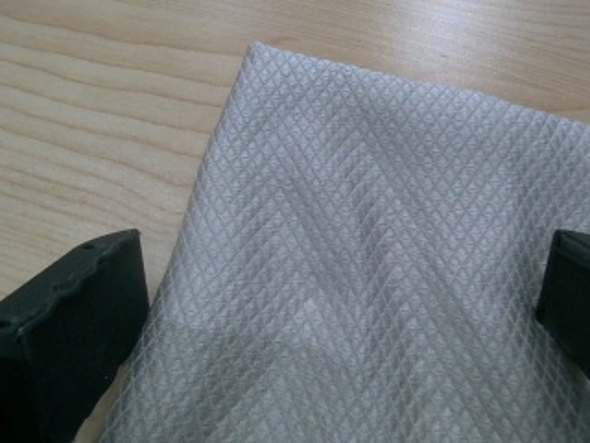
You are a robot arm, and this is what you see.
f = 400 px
- Range to the folded grey-white cloth at column 380, row 213? No need to be exact. Reply in plain English.
- The distance between the camera and the folded grey-white cloth at column 380, row 213 comes out to 10cm.
- depth from camera for the point at column 155, row 167
No need to be exact. Reply in plain English.
- The depth of the point at column 155, row 167 is 12cm.
- Give the depth of the point at column 286, row 362 relative to the camera. No need to be exact. Reply in plain English.
- Measured from the camera, the point at column 286, row 362 is 9cm away.
